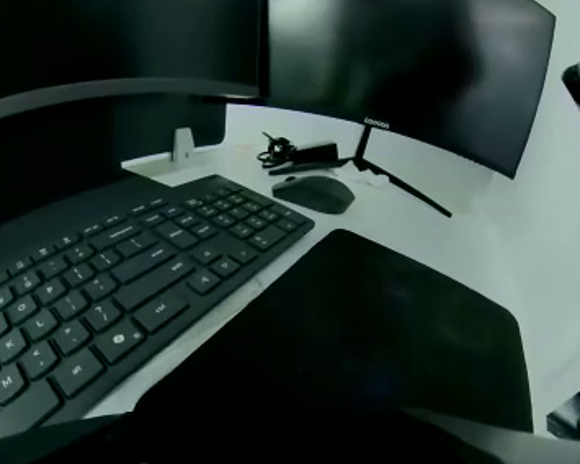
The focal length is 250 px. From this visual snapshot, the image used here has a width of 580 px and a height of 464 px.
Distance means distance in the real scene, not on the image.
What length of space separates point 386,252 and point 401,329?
105 millimetres

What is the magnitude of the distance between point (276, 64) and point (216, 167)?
207mm

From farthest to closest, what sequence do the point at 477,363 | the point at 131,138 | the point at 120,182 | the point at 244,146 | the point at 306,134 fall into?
1. the point at 306,134
2. the point at 244,146
3. the point at 131,138
4. the point at 120,182
5. the point at 477,363

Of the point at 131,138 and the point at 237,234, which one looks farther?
the point at 131,138

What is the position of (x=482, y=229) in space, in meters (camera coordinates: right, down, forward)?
(0.365, -0.021, 0.420)

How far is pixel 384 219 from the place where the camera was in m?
0.333

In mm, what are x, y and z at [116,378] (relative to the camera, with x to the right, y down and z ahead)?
(-77, 62, 80)

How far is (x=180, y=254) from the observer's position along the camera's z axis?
15.7 centimetres

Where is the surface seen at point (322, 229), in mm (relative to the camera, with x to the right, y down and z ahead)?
(36, -3, 272)

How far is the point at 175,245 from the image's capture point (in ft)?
0.530

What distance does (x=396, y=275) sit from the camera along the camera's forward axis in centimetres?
20.8

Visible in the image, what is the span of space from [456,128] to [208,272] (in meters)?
0.494

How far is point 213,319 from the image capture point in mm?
130

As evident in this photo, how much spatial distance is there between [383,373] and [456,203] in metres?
0.544

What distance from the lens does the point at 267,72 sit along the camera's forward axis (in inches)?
16.27

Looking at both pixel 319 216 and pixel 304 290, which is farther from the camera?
pixel 319 216

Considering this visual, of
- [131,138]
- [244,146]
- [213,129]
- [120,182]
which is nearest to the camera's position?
[120,182]

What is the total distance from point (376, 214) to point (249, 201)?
187 millimetres

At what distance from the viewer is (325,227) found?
0.913 ft

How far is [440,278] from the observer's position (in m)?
0.219

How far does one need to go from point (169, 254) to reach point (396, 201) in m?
0.373

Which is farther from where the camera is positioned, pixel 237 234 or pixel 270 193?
pixel 270 193

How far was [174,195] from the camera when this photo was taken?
0.221m
